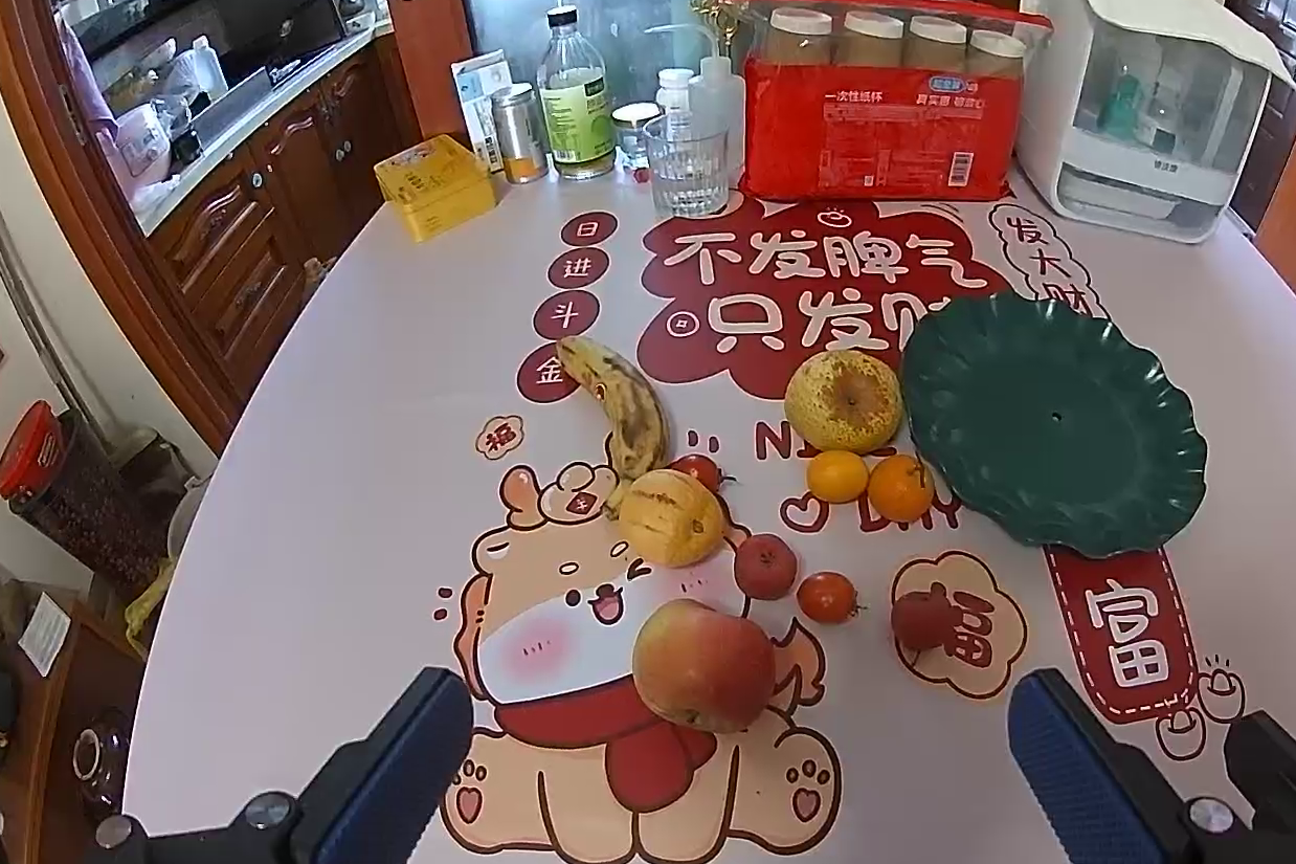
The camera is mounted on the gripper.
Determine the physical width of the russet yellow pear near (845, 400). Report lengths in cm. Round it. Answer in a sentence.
The real width of the russet yellow pear near (845, 400) is roughly 7 centimetres.

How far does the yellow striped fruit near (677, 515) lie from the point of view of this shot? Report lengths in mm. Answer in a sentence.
From the viewpoint of this photo, the yellow striped fruit near (677, 515) is 328 millimetres away.

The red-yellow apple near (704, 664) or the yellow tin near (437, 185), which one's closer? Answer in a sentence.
Looking at the yellow tin near (437, 185) and the red-yellow apple near (704, 664), the camera sits closer to the red-yellow apple.

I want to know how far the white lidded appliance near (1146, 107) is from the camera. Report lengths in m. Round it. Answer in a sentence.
From the viewpoint of this photo, the white lidded appliance near (1146, 107) is 0.47 metres away.

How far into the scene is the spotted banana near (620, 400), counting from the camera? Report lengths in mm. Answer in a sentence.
Looking through the camera, the spotted banana near (620, 400) is about 397 millimetres away.

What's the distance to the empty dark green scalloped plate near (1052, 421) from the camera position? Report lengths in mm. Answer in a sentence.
The empty dark green scalloped plate near (1052, 421) is at a depth of 414 millimetres.

